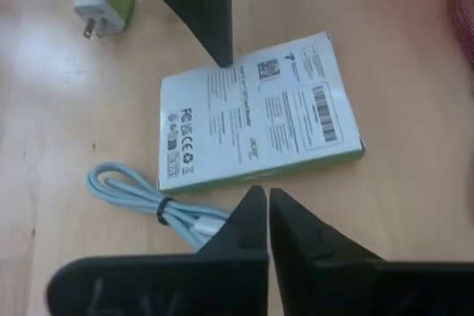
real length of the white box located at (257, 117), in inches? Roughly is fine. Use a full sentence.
The maximum extent of the white box located at (257, 117) is roughly 5 in.
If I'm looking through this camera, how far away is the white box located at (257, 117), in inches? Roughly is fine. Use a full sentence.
Judging by eye, the white box located at (257, 117) is 7 in from the camera.
